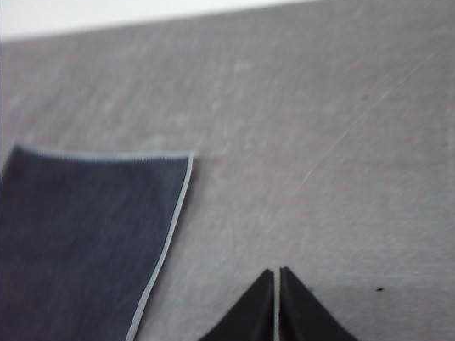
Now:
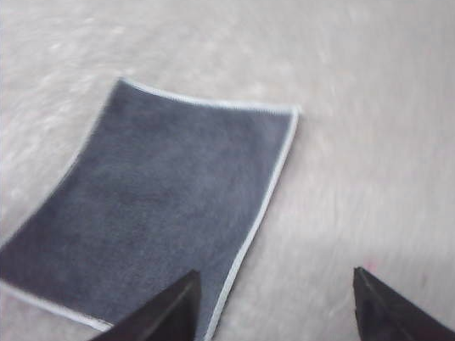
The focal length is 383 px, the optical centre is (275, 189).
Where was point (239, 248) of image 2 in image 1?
[146, 288]
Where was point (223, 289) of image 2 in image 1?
[130, 329]
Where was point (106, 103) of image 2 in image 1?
[5, 170]
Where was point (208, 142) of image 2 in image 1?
[111, 194]
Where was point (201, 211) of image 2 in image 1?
[107, 259]
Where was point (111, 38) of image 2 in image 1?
[9, 107]
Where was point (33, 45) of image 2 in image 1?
out of view
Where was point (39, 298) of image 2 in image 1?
out of view
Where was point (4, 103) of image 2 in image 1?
out of view
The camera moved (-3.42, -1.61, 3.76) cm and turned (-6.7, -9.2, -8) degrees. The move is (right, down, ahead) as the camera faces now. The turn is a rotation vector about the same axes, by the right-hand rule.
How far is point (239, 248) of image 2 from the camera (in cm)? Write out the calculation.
In image 1: (146, 288)
Lens distortion: small
With the camera's turn undone = (146, 288) rotated by (6.7, 9.2, 8) degrees = (205, 225)
Disparity in x = 205 − 239 = -34 px
Pixels from centre = 205 − 275 = -70 px
Depth = (focal length × move right − pixels from centre × move ahead) ÷ disparity = (383 × (-3.42) − (-70) × 3.76) ÷ (-34) = (-1309.86 − (-263.2)) ÷ (-34) = -1046.66 ÷ (-34) = 30.8 cm
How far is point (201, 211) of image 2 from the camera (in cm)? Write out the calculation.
In image 1: (107, 259)
Lens distortion: small
With the camera's turn undone = (107, 259) rotated by (6.7, 9.2, 8) degrees = (173, 193)
Disparity in x = 173 − 201 = -28 px
Pixels from centre = 173 − 275 = -102 px
Depth = (focal length × move right − pixels from centre × move ahead) ÷ disparity = (383 × (-3.42) − (-102) × 3.76) ÷ (-28) = (-1309.86 − (-383.52)) ÷ (-28) = -926.34 ÷ (-28) = 33.1 cm
